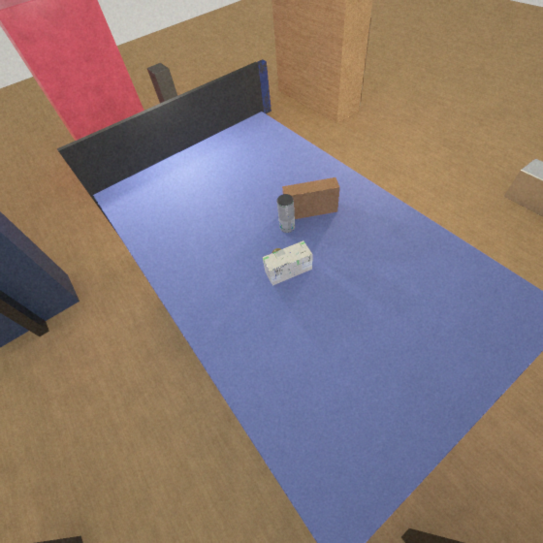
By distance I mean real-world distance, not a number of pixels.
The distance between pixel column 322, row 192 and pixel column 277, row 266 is 31.0 centimeters.
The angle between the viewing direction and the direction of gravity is 35°.
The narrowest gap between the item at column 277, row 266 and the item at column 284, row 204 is 11.1 centimeters.
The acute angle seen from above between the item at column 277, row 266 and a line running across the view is 23°.
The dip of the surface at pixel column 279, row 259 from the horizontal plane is 0°.
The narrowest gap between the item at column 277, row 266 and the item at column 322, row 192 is 16.6 centimeters.
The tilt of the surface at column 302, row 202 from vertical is 0°.
